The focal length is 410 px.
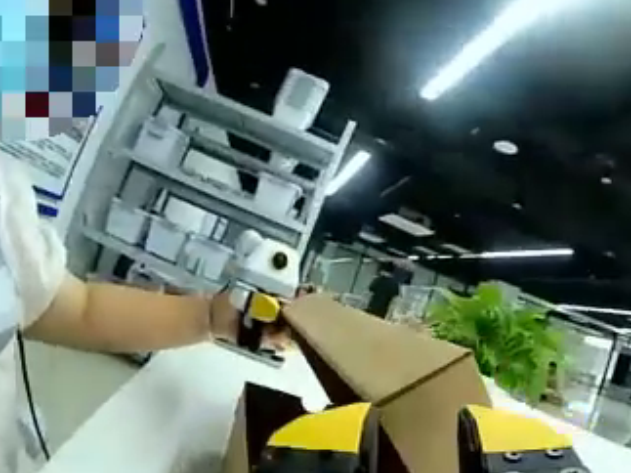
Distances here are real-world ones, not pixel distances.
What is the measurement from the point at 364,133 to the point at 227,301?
3.925m

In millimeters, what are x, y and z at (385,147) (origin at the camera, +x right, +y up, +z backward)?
(739, 952, -4295)

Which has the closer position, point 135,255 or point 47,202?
point 47,202

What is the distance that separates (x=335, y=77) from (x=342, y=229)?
2.425 metres

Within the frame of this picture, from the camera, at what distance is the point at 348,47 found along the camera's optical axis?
2995 mm

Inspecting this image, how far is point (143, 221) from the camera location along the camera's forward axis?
8.532 ft

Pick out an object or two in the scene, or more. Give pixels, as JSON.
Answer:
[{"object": "person", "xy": [38, 245]}, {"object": "box", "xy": [391, 391]}]

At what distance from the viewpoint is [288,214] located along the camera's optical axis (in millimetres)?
2801

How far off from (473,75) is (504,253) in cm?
315.6

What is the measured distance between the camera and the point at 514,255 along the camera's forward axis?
4.960 meters

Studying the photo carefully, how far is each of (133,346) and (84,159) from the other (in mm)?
2051

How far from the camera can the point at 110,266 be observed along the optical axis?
303.0 cm

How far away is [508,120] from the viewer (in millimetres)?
2858

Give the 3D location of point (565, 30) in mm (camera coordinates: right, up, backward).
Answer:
(1347, 1175, -1785)

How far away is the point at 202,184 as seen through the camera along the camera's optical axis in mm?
2641

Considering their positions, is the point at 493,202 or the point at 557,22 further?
the point at 493,202

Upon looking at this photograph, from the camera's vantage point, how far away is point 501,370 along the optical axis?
2.540 ft

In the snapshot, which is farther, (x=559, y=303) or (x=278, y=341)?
(x=559, y=303)
